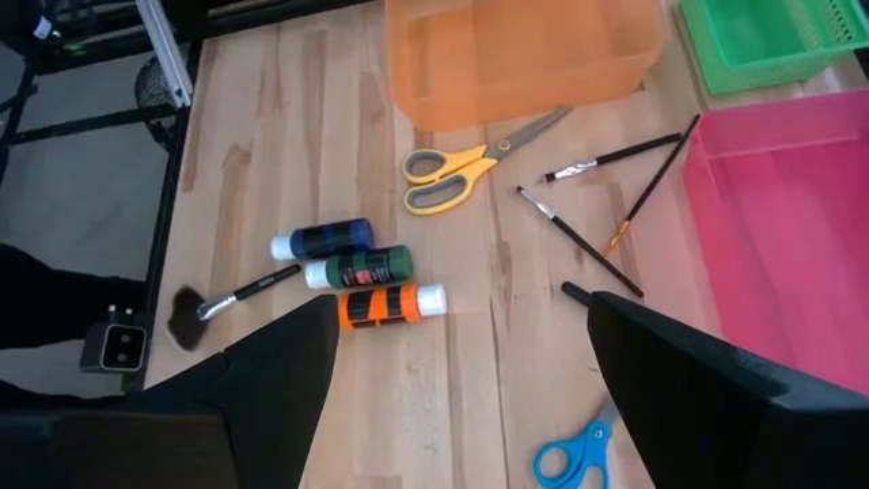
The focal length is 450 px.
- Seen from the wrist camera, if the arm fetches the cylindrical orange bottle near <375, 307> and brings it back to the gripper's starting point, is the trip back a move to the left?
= no
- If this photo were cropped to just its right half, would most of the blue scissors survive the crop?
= yes
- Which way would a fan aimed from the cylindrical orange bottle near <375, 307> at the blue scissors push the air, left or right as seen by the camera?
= right
